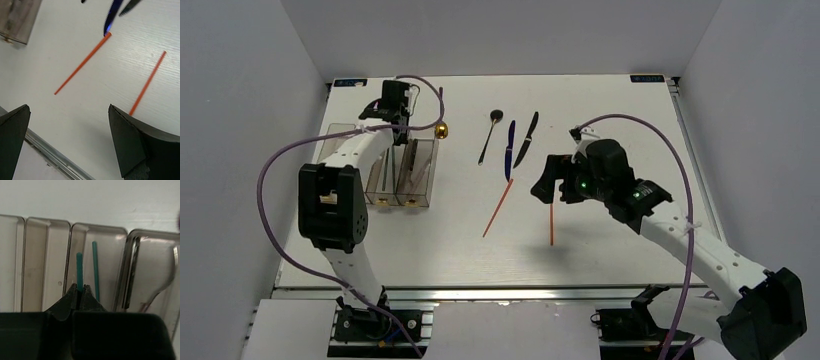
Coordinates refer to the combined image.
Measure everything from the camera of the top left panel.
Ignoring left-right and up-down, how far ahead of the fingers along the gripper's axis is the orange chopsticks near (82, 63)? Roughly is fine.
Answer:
about 0.17 metres
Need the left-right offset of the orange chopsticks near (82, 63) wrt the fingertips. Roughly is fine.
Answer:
right: 0.02 metres
